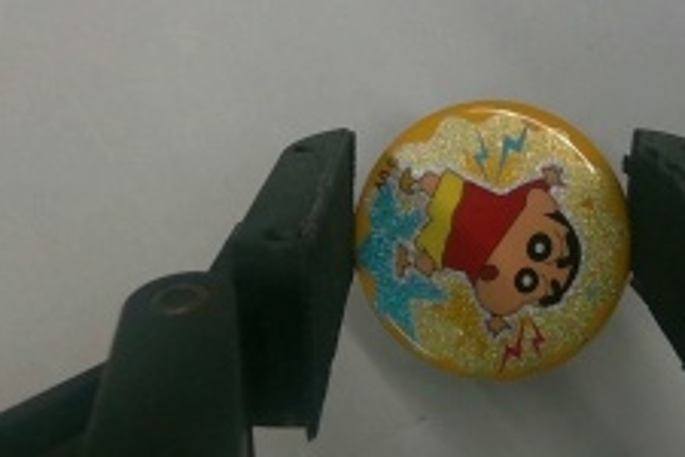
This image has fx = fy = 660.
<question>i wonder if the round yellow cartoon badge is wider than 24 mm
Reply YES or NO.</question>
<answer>YES</answer>
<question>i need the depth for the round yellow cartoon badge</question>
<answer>I'd say 88 mm.</answer>
